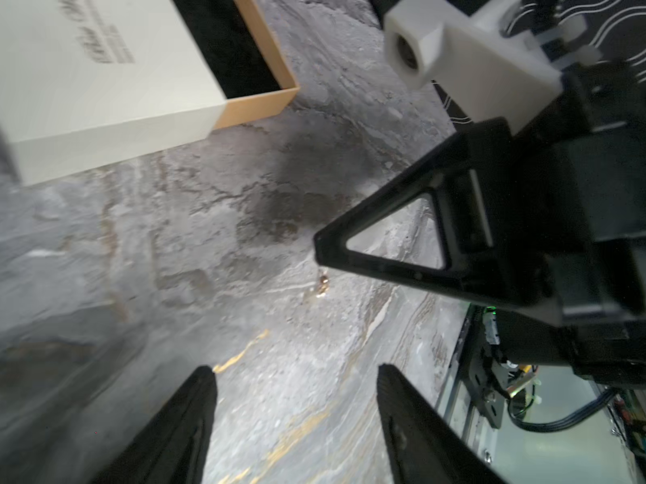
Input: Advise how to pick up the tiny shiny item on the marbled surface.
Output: Pinch it gently with the fingertips.
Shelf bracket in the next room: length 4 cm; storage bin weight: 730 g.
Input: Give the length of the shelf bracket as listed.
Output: 4 cm
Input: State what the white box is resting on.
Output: The white box is on the grey marbled surface.
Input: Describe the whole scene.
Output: A grey marbled surface with gold-coloured veins fills most of the view, with a white and tan box at the upper left and a tiny shiny item near the middle. A black robotic gripper with a white part reaches in from the right, and two dark fingertips show at the bottom edge. Some electronics and a dark cable are visible at the lower right.
Input: please estimate depth for the point at (147, 316)
Reply in plain English.
Output: It's 121 millimeters away.
